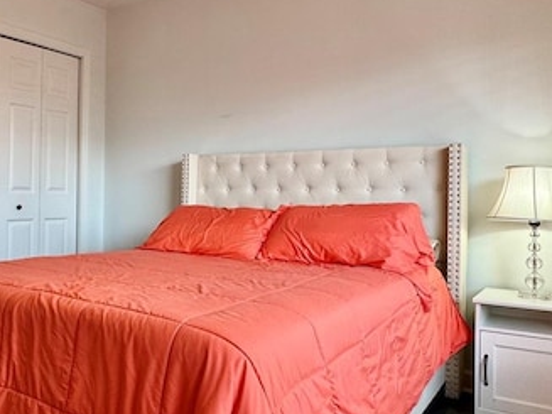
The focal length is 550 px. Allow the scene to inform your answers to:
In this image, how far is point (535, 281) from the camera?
9.46 ft

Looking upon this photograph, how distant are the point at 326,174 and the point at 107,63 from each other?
213cm

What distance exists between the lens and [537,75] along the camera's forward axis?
295 centimetres

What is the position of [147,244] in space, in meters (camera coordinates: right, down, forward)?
(-0.77, 0.22, 3.17)

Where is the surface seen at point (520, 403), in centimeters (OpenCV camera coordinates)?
(104, 85, 263)

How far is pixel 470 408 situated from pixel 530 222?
93cm

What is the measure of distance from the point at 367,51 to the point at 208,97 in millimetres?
1122

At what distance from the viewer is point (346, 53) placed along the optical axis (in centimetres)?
337

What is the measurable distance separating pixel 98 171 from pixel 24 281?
2.59 m

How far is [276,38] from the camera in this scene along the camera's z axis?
3.58 m

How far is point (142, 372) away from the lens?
4.39 ft

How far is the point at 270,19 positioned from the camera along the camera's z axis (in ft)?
11.8

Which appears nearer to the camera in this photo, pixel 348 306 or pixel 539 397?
pixel 348 306

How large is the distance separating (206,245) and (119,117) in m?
1.76

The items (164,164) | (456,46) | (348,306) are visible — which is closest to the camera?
(348,306)

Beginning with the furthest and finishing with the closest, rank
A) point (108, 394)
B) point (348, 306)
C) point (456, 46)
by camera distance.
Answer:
1. point (456, 46)
2. point (348, 306)
3. point (108, 394)

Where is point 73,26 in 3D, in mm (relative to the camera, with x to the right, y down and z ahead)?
(-1534, -1376, 3917)

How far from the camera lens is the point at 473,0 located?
10.1 ft

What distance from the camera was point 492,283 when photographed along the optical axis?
10.0 ft

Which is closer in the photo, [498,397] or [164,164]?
[498,397]

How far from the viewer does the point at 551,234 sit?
2948mm

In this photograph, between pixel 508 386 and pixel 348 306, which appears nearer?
pixel 348 306

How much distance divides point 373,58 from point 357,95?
0.74ft
